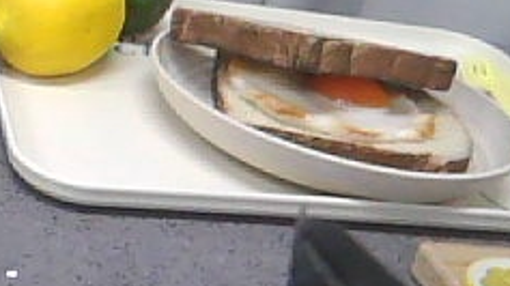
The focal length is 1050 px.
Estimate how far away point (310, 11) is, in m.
0.799
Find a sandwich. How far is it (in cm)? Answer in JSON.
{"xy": [343, 84], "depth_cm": 54.5}
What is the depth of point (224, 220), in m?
0.464
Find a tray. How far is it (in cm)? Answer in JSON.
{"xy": [82, 149], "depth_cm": 49.4}
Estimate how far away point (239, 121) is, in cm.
51.0
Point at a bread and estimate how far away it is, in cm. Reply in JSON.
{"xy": [306, 39], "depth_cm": 49.5}
